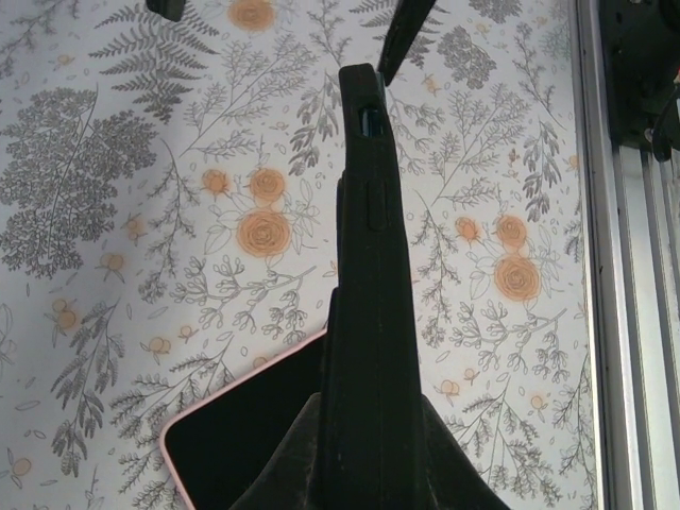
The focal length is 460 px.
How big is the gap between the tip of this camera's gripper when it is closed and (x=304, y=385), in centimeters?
21.7

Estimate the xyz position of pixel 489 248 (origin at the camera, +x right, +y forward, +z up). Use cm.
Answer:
(12.2, 37.0, 0.6)

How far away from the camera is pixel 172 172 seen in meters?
0.355

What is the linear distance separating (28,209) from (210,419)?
0.649ft

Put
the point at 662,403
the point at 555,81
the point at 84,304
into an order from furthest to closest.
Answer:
the point at 555,81
the point at 662,403
the point at 84,304

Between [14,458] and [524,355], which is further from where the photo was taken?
[524,355]

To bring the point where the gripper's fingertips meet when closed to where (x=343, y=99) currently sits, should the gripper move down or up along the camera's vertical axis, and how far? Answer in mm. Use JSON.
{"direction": "up", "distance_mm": 80}

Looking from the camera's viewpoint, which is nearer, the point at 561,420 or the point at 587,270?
the point at 561,420

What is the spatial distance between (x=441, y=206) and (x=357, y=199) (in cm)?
29.4

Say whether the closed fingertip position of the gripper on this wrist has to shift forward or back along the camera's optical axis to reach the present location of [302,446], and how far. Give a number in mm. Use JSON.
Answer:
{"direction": "back", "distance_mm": 26}

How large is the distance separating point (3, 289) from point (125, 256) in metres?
0.077

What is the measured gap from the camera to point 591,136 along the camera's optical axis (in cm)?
42.5

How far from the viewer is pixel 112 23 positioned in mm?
393

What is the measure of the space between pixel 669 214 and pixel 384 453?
1.494 ft

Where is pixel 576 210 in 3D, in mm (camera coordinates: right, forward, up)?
(208, 395, 39)

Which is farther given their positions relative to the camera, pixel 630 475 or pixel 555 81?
pixel 555 81

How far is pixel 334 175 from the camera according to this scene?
373 millimetres

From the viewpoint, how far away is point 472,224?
1.231 ft

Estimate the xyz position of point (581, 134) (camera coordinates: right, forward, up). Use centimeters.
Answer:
(23.0, 42.4, 11.4)

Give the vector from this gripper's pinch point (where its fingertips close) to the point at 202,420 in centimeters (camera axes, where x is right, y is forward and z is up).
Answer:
(-9.1, 19.4, -6.9)

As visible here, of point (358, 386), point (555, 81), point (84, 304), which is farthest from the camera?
point (555, 81)

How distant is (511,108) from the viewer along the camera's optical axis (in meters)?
0.423

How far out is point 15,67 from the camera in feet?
1.204

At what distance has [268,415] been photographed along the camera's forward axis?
295 millimetres

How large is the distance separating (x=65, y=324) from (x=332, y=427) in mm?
305

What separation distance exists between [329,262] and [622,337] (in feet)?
0.793

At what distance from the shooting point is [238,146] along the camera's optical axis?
37.1cm
